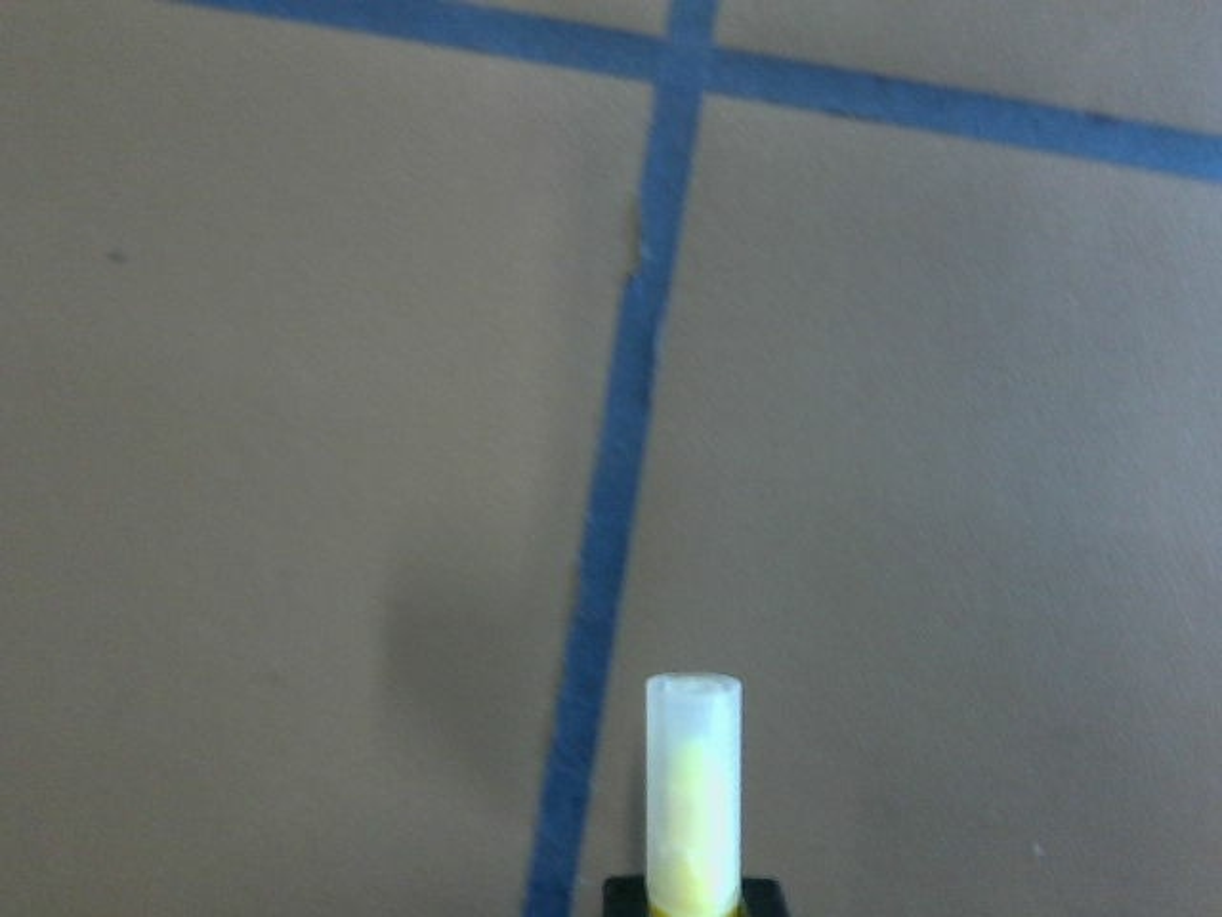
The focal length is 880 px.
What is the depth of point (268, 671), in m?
0.182
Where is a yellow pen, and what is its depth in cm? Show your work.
Pixel: (692, 793)
Edges: (646, 795), (739, 795)
Apparent size = 739 − 646 = 93 px
Real size ≈ 1.5 cm
Distance from the camera = focal length × real size ÷ apparent size = 880 × 1.5 ÷ 93 = 14.2 cm
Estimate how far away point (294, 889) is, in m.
0.180
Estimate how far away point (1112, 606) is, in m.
0.183
